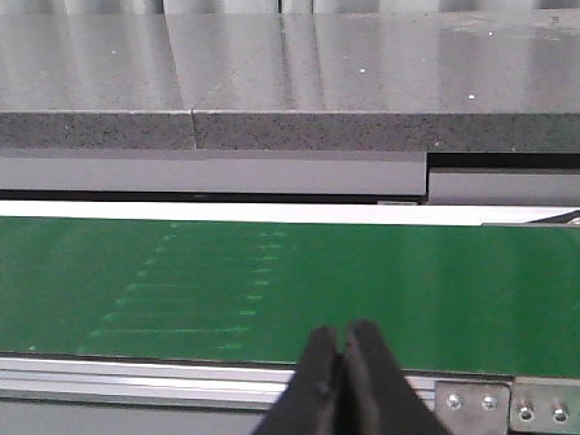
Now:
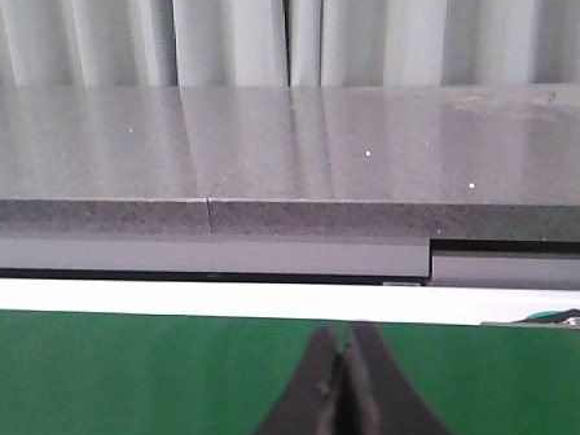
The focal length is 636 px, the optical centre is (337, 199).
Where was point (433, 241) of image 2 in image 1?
[430, 155]
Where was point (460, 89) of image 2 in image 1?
[459, 14]
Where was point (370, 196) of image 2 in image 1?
[365, 107]
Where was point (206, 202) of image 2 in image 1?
[191, 114]
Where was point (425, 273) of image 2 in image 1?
[422, 191]
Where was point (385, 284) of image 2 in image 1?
[380, 202]
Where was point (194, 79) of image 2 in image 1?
[181, 7]
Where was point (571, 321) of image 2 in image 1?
[576, 221]
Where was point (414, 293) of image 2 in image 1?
[412, 209]
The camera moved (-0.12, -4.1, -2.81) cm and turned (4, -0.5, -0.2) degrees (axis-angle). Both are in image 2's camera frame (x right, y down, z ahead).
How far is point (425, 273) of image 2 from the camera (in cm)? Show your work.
In image 1: (422, 191)
Lens distortion: small
With the camera's turn undone = (422, 191) rotated by (-4, 0.5, 0.2) degrees = (428, 236)
Disparity in y = 236 - 273 = -37 px
Pixels from centre = 236 - 199 = 37 px
Depth = (focal length * move down - pixels from centre * move ahead) / disparity = (636 * (-4.1) - 37 * (-2.81)) / (-37) = (-2607.6 - (-103.97)) / (-37) = -2503.63 / (-37) = 67.7 cm
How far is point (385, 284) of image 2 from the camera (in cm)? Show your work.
In image 1: (380, 202)
Lens distortion: small
With the camera's turn undone = (380, 202) rotated by (-4, 0.5, 0.2) degrees = (386, 247)
Disparity in y = 247 - 284 = -37 px
Pixels from centre = 247 - 199 = 48 px
Depth = (focal length * move down - pixels from centre * move ahead) / disparity = (636 * (-4.1) - 48 * (-2.81)) / (-37) = (-2607.6 - (-134.88)) / (-37) = -2472.72 / (-37) = 66.8 cm
